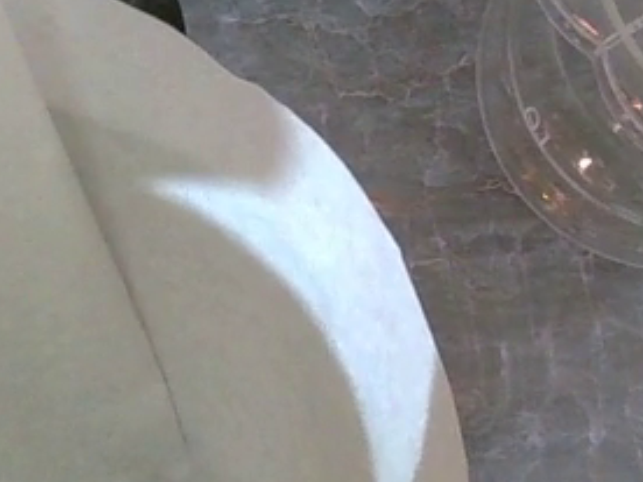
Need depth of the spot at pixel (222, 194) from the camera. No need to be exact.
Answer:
3 inches.
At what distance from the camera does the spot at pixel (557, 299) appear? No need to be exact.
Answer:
10 inches.
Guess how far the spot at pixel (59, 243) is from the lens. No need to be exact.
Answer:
4 inches.
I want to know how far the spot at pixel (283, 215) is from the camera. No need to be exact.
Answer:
3 inches.
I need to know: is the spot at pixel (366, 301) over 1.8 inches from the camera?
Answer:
Yes.
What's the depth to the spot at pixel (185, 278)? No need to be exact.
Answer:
4 inches.
